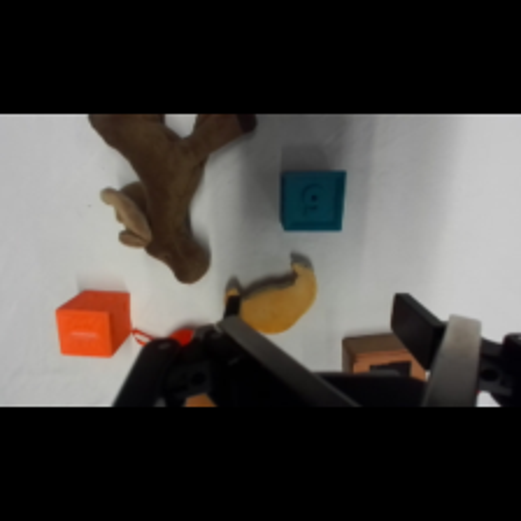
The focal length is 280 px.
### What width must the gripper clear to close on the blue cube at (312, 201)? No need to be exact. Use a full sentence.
The true width of the blue cube at (312, 201) is 6 centimeters.

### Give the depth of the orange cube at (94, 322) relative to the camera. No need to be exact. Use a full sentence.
The distance between the lens and the orange cube at (94, 322) is 30 centimeters.

